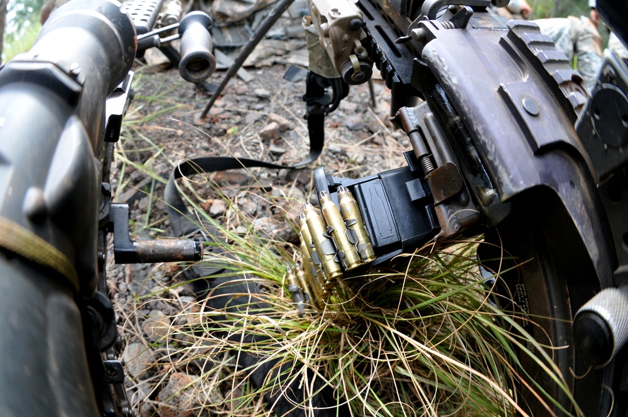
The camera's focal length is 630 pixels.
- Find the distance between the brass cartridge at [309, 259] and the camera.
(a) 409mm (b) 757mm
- (a) 409mm
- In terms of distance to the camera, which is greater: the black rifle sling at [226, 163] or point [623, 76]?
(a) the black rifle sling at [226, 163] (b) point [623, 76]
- (a) the black rifle sling at [226, 163]
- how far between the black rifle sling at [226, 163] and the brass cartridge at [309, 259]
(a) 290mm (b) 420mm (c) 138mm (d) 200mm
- (d) 200mm
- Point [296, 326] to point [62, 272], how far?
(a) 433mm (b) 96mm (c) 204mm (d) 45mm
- (c) 204mm
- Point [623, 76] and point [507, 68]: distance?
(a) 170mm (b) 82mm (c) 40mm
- (b) 82mm
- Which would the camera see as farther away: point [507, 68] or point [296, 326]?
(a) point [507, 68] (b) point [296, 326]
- (b) point [296, 326]
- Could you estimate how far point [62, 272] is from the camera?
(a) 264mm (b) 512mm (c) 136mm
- (a) 264mm
